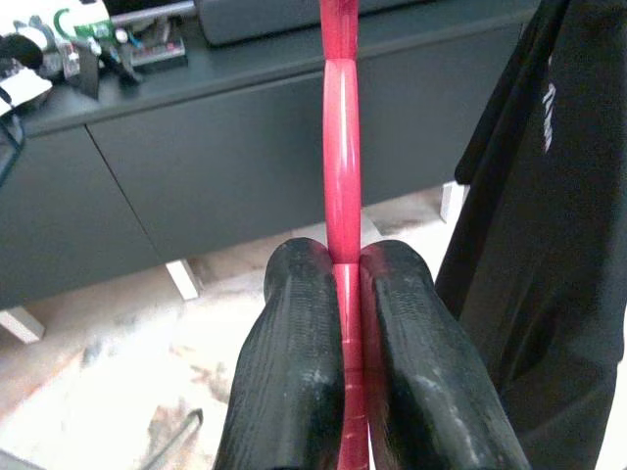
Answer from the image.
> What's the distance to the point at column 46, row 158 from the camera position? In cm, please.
~61.3 centimeters
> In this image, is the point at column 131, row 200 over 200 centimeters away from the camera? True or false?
false
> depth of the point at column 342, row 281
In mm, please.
~93 millimeters
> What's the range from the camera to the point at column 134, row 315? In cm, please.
~101.0 centimeters
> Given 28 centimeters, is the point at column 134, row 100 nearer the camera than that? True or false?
false
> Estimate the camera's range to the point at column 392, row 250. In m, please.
~0.085 meters
